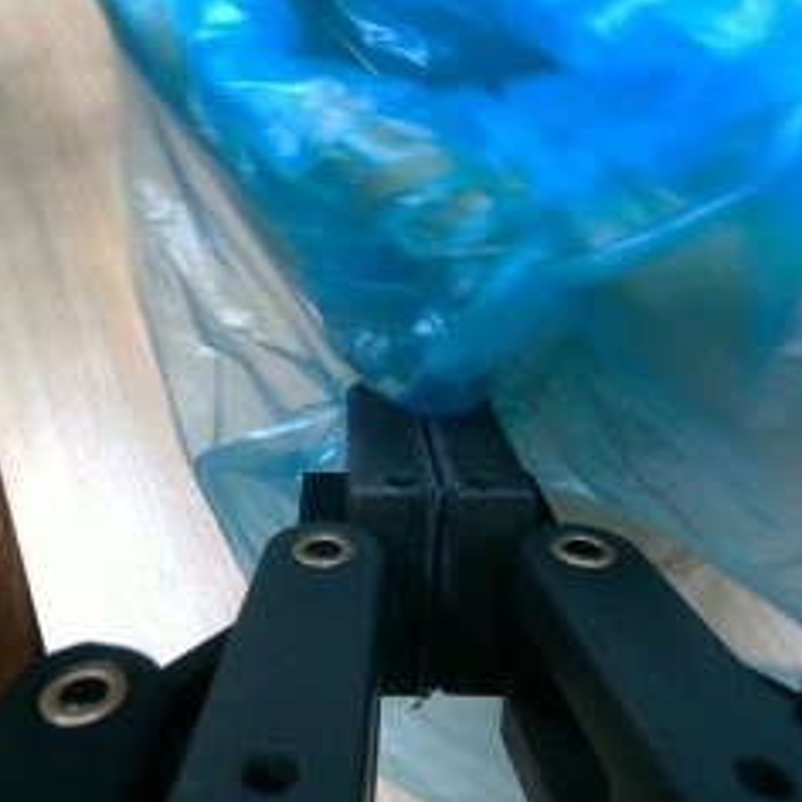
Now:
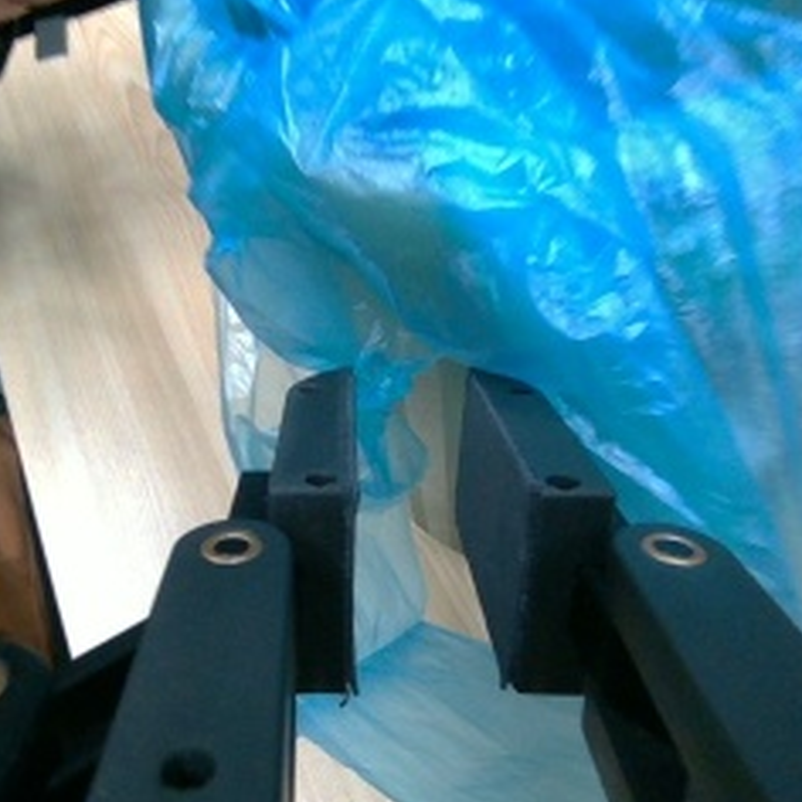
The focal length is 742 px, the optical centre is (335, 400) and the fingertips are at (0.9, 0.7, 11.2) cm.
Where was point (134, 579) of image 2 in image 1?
[117, 577]
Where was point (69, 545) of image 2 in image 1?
[46, 538]
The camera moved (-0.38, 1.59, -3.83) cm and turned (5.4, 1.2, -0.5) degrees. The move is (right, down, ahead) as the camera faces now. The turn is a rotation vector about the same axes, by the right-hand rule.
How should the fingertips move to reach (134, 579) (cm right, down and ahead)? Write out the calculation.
In image 1: (117, 577)
Lens distortion: small
With the camera's turn undone = (117, 577) rotated by (-5.4, -1.2, 0.5) degrees = (92, 652)
Disparity in y = 652 - 579 = 73 px
Pixels from centre = 652 - 400 = 252 px
Depth = (focal length × move down - pixels from centre × move ahead) / disparity = (742 × 1.59 - 252 × (-3.83)) / 73 = (1179.78 - (-965.16)) / 73 = 2144.94 / 73 = 29.4 cm
Right of the camera = (x - centre x) × depth / focal length = (134 - 335) × 29.4 / 742 = -8.0 cm
Down from the camera = (y - centre y) × depth / focal length = (579 - 400) × 29.4 / 742 = 7.1 cm
From the fingertips = (right, down, depth) - fingertips = (-8.0, 7.1, 29.4) - (0.9, 0.7, 11.2) = (-8.9, 6.4, 18.2) cm
Is that point where the fingertips would close? no
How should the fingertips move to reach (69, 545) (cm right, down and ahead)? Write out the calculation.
In image 1: (46, 538)
Lens distortion: small
With the camera's turn undone = (46, 538) rotated by (-5.4, -1.2, 0.5) degrees = (20, 611)
Disparity in y = 611 - 545 = 66 px
Pixels from centre = 611 - 400 = 211 px
Depth = (focal length × move down - pixels from centre × move ahead) / disparity = (742 × 1.59 - 211 × (-3.83)) / 66 = (1179.78 - (-808.13)) / 66 = 1987.91 / 66 = 30.1 cm
Right of the camera = (x - centre x) × depth / focal length = (69 - 335) × 30.1 / 742 = -10.8 cm
Down from the camera = (y - centre y) × depth / focal length = (545 - 400) × 30.1 / 742 = 5.9 cm
From the fingertips = (right, down, depth) - fingertips = (-10.8, 5.9, 30.1) - (0.9, 0.7, 11.2) = (-11.7, 5.2, 18.9) cm
Is that point where the fingertips would close? no
